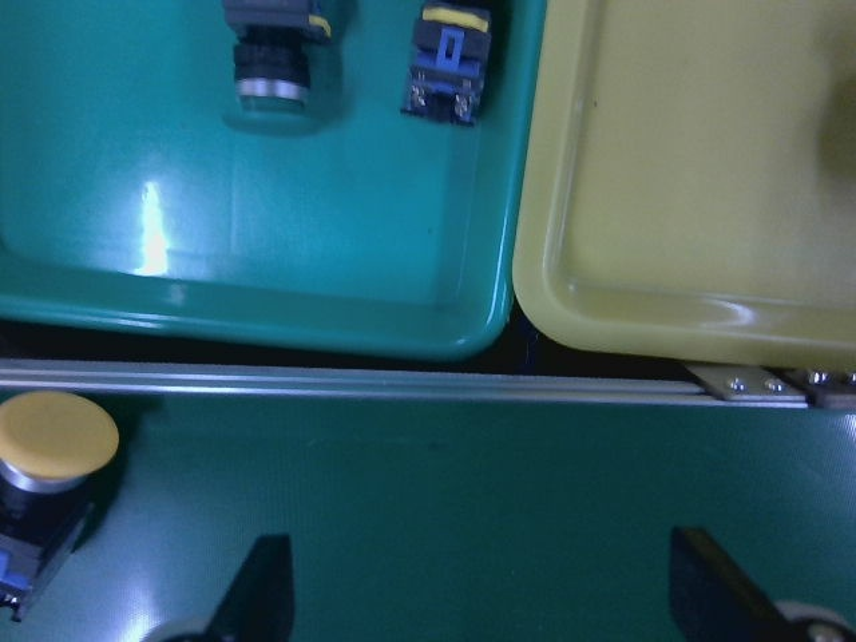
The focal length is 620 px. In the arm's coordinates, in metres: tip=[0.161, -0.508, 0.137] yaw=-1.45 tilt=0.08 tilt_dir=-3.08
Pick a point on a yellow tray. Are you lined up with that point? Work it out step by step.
Yellow tray: pixel (688, 228)
Spot straight below the gripper: (463, 438)
Gap right in the picture ~ 0.105 m
Gap up in the picture ~ 0.072 m
Picture right, in the arm's axes = (cos(yaw), sin(yaw)) = (cos(-1.45), sin(-1.45)) = (0.121, -0.993)
Picture up, in the arm's axes = (-sin(yaw), cos(yaw)) = (0.993, 0.121)
Move = gap right * picture right + gap up * picture up = 0.105 * (0.121, -0.993) + 0.072 * (0.993, 0.121) = (0.084, -0.096) m
Target = tip + move = (0.161, -0.508) + (0.084, -0.096) = (0.245, -0.604) m
Distance to move = sqrt(0.084**2 + (-0.096)**2) = 0.128 m
Lined up (within 0.02 m)? 0.128 >= 0.02, so no
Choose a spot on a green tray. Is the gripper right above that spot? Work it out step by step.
Green tray: pixel (345, 226)
Spot straight below the gripper: (463, 438)
Gap right in the picture ~ -0.049 m
Gap up in the picture ~ 0.076 m
Picture right, in the arm's axes = (cos(yaw), sin(yaw)) = (cos(-1.45), sin(-1.45)) = (0.121, -0.993)
Picture up, in the arm's axes = (-sin(yaw), cos(yaw)) = (0.993, 0.121)
Move = gap right * picture right + gap up * picture up = -0.049 * (0.121, -0.993) + 0.076 * (0.993, 0.121) = (0.070, 0.058) m
Target = tip + move = (0.161, -0.508) + (0.070, 0.058) = (0.231, -0.450) m
Distance to move = sqrt(0.070**2 + 0.058**2) = 0.091 m
Lined up (within 0.02 m)? 0.091 >= 0.02, so no
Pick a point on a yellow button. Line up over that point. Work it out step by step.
Yellow button: pixel (58, 435)
Spot straight below the gripper: (463, 438)
Gap right in the picture ~ -0.136 m
Gap up in the picture ~ 0.014 m
Picture right, in the arm's axes = (cos(yaw), sin(yaw)) = (cos(-1.45), sin(-1.45)) = (0.121, -0.993)
Picture up, in the arm's axes = (-sin(yaw), cos(yaw)) = (0.993, 0.121)
Move = gap right * picture right + gap up * picture up = -0.136 * (0.121, -0.993) + 0.014 * (0.993, 0.121) = (-0.003, 0.137) m
Target = tip + move = (0.161, -0.508) + (-0.003, 0.137) = (0.158, -0.371) m
Distance to move = sqrt((-0.003)**2 + 0.137**2) = 0.137 m
Lined up already (within 0.02 m)? 0.137 >= 0.02, so no
